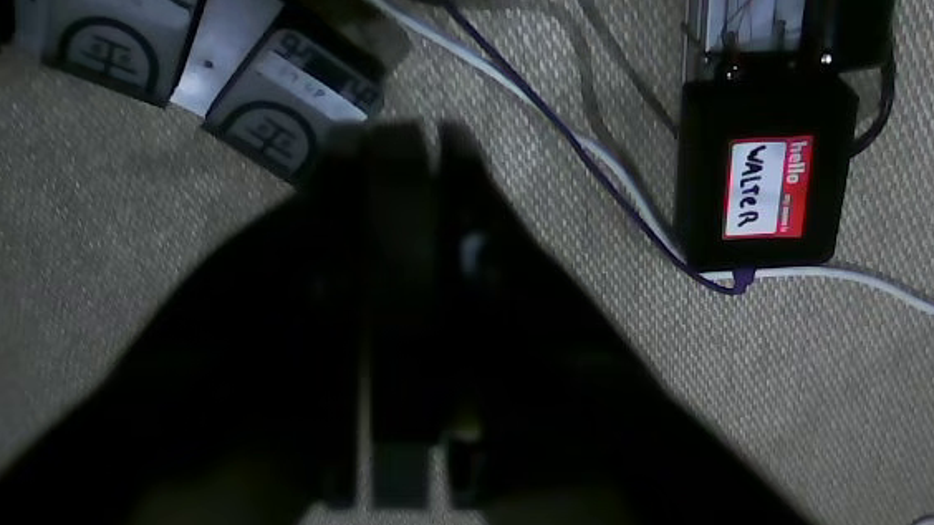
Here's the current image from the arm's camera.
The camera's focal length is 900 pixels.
how wide would u say the red-white label is
Answer: about 55 millimetres
What is the distance between the camera and the red-white label?
Answer: about 605 millimetres
